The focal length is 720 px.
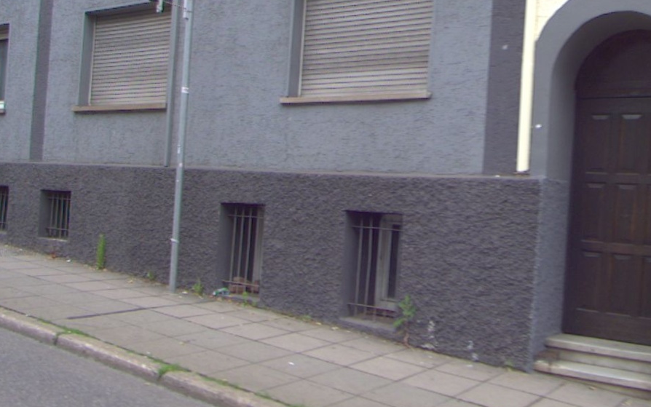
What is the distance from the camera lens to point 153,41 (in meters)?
9.69

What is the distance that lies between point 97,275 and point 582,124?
242 inches

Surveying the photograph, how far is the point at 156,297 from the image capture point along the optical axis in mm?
8315

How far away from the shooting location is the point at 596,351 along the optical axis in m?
5.81

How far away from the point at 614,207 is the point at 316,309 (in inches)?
122

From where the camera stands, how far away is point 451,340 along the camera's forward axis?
632 cm

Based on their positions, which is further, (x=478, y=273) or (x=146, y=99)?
(x=146, y=99)

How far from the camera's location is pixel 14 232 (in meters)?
11.0

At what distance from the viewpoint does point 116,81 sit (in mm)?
10091

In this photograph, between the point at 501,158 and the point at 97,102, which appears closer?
the point at 501,158

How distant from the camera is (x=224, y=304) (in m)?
8.10

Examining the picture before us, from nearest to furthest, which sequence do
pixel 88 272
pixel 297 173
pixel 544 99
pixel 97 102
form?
pixel 544 99
pixel 297 173
pixel 88 272
pixel 97 102

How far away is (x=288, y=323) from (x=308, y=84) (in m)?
2.48

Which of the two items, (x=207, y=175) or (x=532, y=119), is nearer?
(x=532, y=119)

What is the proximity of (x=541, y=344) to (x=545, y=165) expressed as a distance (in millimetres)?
1490

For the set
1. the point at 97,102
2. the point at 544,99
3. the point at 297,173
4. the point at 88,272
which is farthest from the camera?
the point at 97,102

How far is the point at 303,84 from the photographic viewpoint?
7.98 meters

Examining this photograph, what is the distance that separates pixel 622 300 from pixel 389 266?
2.28 m

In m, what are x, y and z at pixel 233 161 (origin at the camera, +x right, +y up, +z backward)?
(-1.02, 0.46, -8.40)

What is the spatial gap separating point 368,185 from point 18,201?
20.2ft

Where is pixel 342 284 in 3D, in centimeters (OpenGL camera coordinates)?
(18, -78, -723)

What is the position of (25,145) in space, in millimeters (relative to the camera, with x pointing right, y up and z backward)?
(-4287, 802, -11141)

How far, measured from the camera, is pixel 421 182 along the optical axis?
6.66 meters
